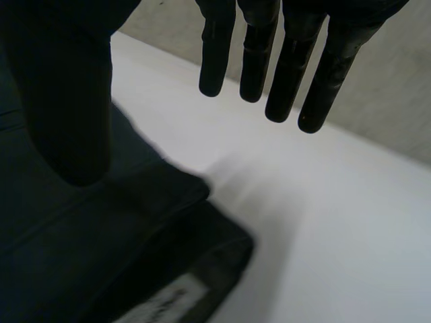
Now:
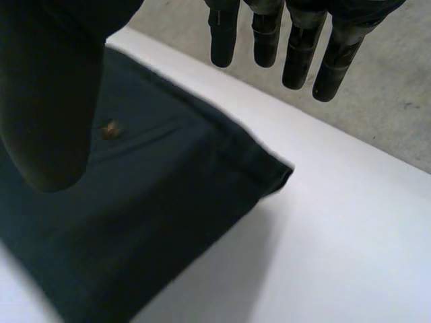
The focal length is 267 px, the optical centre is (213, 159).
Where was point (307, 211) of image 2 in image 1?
[338, 281]
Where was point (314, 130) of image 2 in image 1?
[336, 143]
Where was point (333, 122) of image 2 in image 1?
[358, 132]
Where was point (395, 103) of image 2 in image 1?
out of view
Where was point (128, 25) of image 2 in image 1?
[121, 30]
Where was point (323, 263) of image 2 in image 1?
out of view
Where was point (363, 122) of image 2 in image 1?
[396, 132]
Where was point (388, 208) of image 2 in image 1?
out of view
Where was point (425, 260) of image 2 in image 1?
out of view
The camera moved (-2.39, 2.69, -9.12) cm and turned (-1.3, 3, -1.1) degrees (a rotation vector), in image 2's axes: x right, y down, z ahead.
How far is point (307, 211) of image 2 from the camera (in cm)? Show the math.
In image 1: (338, 281)
Lens distortion: small
Corrected for the turn = (338, 281) rotated by (1.3, -3, 1.1) degrees = (318, 273)
Parallax in y = 273 − 211 = 62 px
Pixels from centre = 273 − 159 = 114 px
Depth = (focal length × move down − pixels from centre × move ahead) ÷ parallax = (267 × 2.69 − 114 × (-9.12)) ÷ 62 = (718.23 − (-1039.68)) ÷ 62 = 1757.91 ÷ 62 = 28.4 cm
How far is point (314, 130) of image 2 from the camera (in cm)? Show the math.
In image 1: (336, 143)
Lens distortion: small
Corrected for the turn = (336, 143) rotated by (1.3, -3, 1.1) degrees = (320, 140)
Parallax in y = 140 − 130 = 10 px
Pixels from centre = 140 − 159 = -19 px
Depth = (focal length × move down − pixels from centre × move ahead) ÷ parallax = (267 × 2.69 − (-19) × (-9.12)) ÷ 10 = (718.23 − 173.28) ÷ 10 = 544.95 ÷ 10 = 54.5 cm
